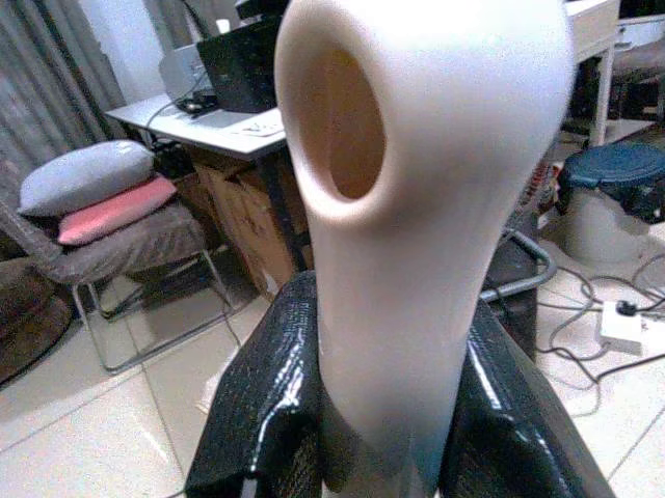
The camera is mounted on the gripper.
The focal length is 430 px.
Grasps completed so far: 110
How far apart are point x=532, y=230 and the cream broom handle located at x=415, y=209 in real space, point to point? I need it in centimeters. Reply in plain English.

roughly 108.8 cm

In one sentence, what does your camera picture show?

It shows a pale, handle-like object with a hole in it between two black gripper fingers, in a cluttered room with a desk, a cushioned chair and cables on the tiled floor.

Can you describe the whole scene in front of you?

A smooth cream-coloured object with an oval hole near its top stands between my two black gripper fingers, filling the middle of the view. Behind it is a room with a pale tiled floor, a desk with black equipment on it, and a chair holding a grey and a pink cushion. On the right are a bin with a blue lid and a white power strip among loose cables.

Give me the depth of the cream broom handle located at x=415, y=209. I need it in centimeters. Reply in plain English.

About 5.8 cm from the camera.

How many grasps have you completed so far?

110 grasps

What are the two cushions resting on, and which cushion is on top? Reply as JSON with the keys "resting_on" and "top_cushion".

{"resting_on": "chair", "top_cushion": "grey"}

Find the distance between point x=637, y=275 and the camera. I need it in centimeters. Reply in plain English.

122.6 cm from the camera.

